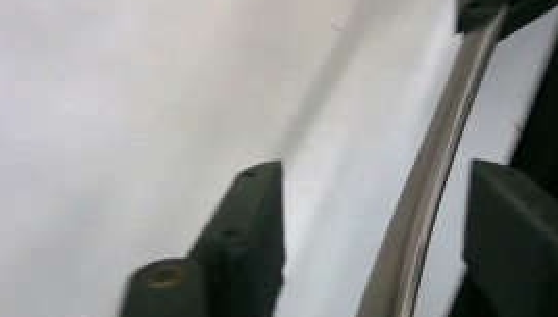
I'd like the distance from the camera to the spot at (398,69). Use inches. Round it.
Around 8in.
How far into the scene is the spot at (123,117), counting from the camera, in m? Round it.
Around 0.19m.
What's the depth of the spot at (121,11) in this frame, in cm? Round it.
Around 19cm.
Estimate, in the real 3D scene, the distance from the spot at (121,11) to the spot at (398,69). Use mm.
Around 120mm.
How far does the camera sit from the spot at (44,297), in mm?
Around 181mm.
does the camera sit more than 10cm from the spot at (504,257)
No.
